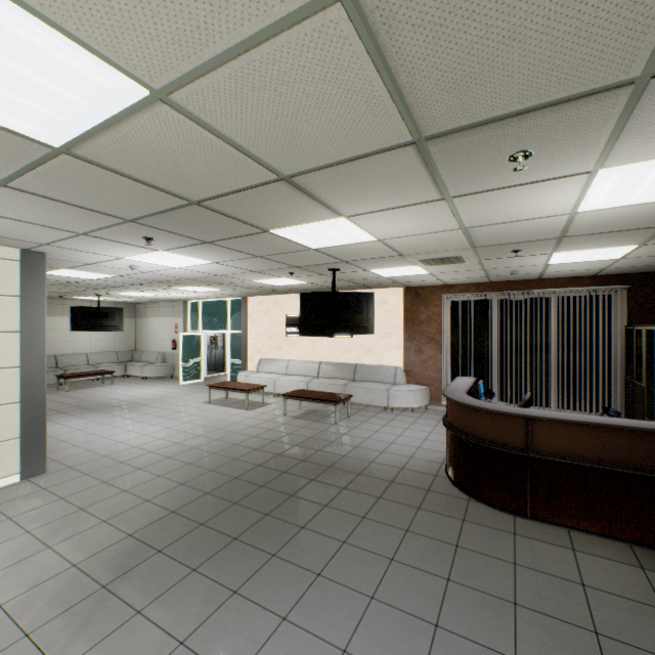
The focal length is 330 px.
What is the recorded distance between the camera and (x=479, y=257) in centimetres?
528

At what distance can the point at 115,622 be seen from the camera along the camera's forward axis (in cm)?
241

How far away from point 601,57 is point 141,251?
517 centimetres

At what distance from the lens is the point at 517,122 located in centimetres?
178

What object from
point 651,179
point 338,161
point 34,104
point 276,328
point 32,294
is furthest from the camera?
point 276,328

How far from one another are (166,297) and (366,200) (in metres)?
11.2

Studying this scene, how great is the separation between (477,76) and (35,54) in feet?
6.13

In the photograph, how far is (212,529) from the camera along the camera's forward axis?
3521 millimetres

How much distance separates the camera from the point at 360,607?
8.34 ft

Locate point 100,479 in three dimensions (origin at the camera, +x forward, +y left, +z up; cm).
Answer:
(468, 324, -217)

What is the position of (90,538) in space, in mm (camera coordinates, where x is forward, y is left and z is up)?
(3369, 2437, -2174)

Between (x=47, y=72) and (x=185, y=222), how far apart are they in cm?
208

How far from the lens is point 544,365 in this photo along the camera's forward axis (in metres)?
7.65

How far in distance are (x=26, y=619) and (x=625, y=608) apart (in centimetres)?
455

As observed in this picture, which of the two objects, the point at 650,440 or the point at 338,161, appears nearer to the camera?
the point at 338,161

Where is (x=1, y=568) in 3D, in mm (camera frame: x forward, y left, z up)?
(2953, 2939, -2173)

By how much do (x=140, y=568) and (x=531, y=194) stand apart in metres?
4.74

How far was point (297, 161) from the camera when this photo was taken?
7.22 feet

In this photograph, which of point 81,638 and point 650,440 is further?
point 650,440

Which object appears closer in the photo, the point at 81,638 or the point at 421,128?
the point at 421,128

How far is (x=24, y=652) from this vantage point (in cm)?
219

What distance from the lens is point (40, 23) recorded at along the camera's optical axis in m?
1.21

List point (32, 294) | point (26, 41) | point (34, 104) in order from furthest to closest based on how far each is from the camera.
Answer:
point (32, 294)
point (34, 104)
point (26, 41)
